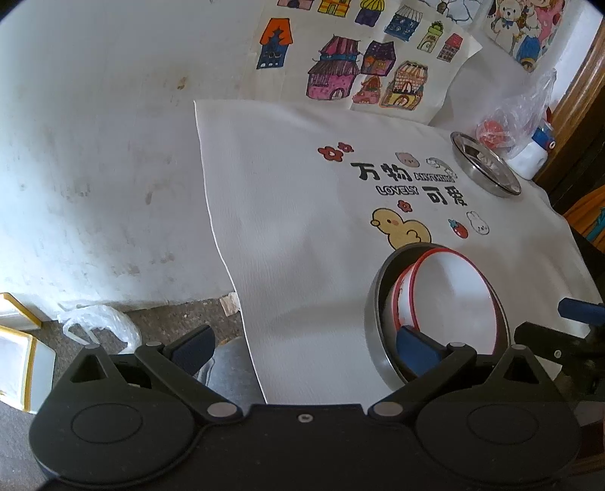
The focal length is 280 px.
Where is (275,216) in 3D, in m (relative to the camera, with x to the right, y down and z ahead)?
(-0.026, -0.038, 0.247)

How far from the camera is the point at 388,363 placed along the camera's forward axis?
0.143 m

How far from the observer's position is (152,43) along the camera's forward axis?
0.233 metres

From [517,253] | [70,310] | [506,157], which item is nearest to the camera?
[517,253]

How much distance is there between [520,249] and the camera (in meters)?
0.340

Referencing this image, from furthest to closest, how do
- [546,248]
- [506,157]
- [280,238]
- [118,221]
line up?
[506,157]
[118,221]
[546,248]
[280,238]

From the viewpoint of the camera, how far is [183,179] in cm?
43.9

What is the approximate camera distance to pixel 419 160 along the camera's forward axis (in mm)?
384

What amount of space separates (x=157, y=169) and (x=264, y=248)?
1.009ft

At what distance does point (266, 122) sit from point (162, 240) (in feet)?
1.187

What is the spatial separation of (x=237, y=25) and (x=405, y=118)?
0.343m

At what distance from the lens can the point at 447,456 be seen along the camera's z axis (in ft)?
0.135

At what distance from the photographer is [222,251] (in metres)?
0.212

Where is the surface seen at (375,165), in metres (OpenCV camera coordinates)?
(0.090, -0.121, 0.339)

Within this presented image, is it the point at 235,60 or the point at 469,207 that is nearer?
the point at 235,60

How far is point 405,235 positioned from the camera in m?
0.279

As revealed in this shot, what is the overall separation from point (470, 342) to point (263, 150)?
0.274m

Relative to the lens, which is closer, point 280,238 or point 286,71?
point 280,238

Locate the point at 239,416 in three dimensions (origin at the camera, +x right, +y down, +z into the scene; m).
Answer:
(-0.015, 0.036, 0.058)

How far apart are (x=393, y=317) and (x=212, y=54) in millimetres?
366

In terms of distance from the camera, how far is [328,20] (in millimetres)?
279

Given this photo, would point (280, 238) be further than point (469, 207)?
No

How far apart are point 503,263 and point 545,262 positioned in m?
0.146
